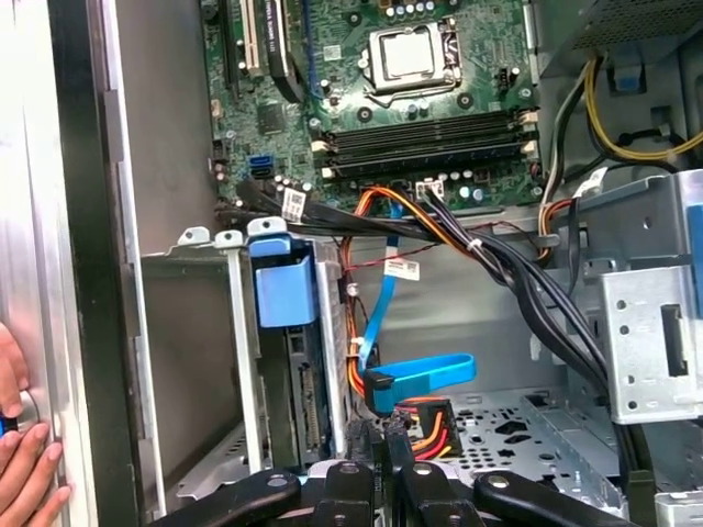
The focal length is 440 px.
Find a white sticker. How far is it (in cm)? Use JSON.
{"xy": [293, 198], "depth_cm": 26.0}
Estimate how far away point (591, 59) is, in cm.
30.2
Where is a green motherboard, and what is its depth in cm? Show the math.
Pixel: (421, 85)
Endpoints: (211, 104), (534, 104)
Size in the image = 534 - 211 = 323 px
True size ≈ 24.3 cm
Depth = focal length * true size / size in the image = 440 * 24.3 / 323 = 33.1 cm
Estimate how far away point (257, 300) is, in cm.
19.6
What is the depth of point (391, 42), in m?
0.323
